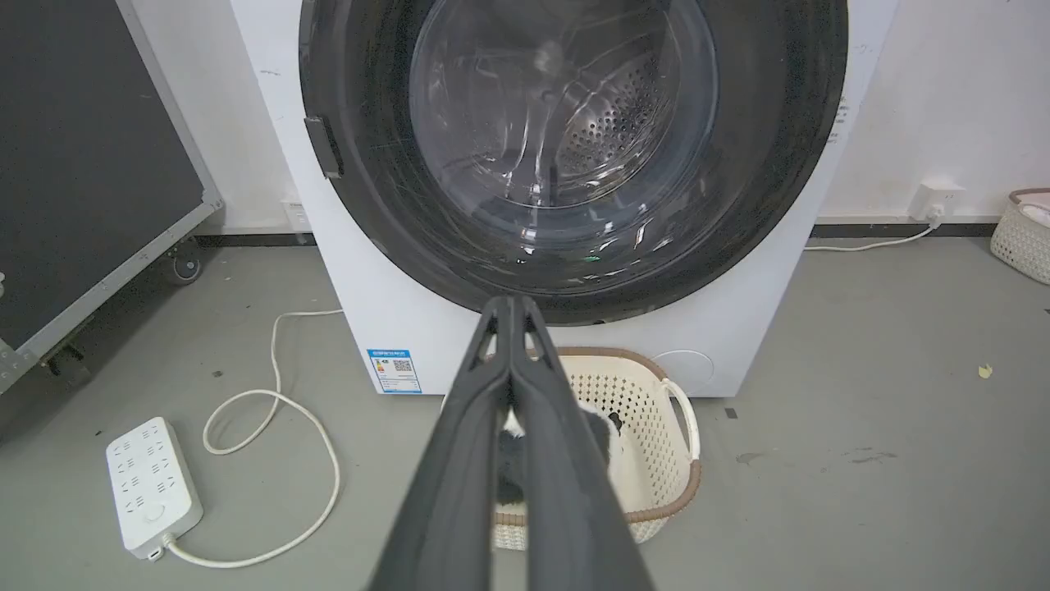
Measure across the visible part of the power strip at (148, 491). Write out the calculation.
Actual size: about 11.3 cm
Endpoints: (115, 504), (190, 475)
Size in the image = sqrt((190 - 115)^2 + (504 - 475)^2) = 80 px
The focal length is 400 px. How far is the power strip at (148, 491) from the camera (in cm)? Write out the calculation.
Distance = focal length * actual size / size in the image = 400 * 11.3 / 80 = 56.5 cm
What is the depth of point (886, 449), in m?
0.600
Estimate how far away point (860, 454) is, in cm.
59.9
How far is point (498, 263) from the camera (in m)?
0.482
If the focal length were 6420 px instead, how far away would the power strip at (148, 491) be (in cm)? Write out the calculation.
Distance = focal length * actual size / size in the image = 6420 * 11.3 / 80 = 906.8 cm
